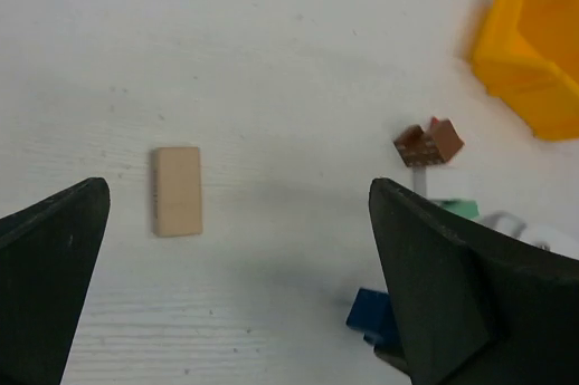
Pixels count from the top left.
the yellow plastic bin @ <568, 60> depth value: 51.0 centimeters
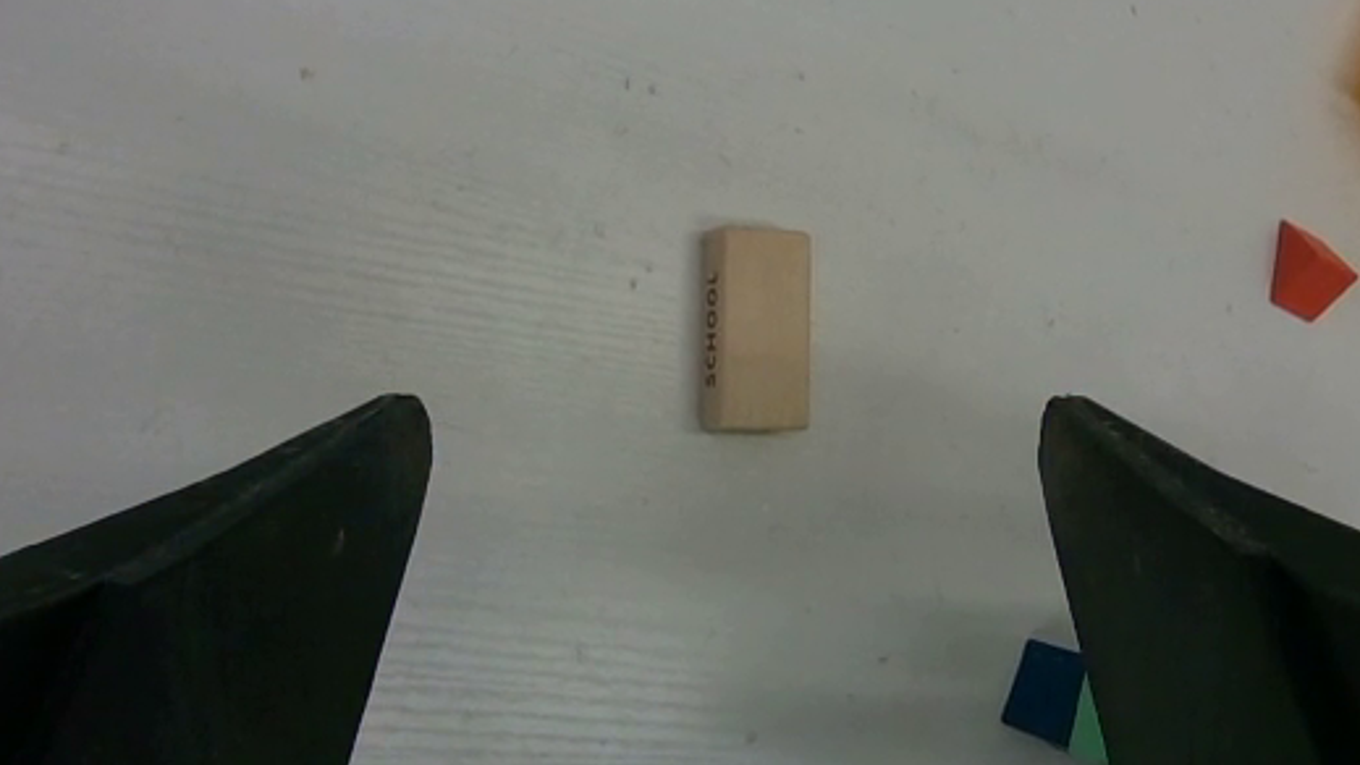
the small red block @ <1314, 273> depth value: 43.4 centimeters
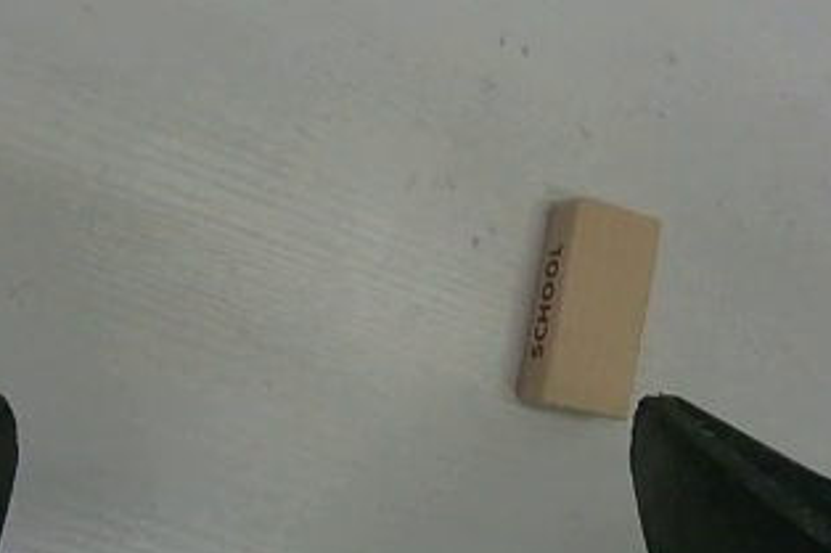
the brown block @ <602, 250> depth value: 29.3 centimeters
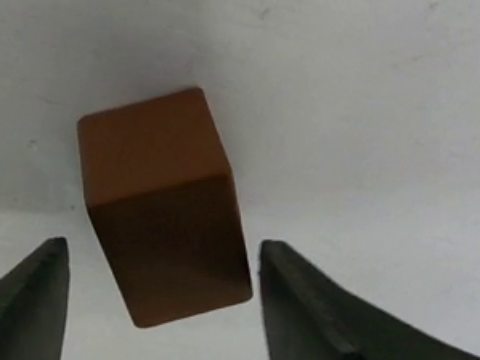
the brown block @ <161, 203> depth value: 12.1 centimeters
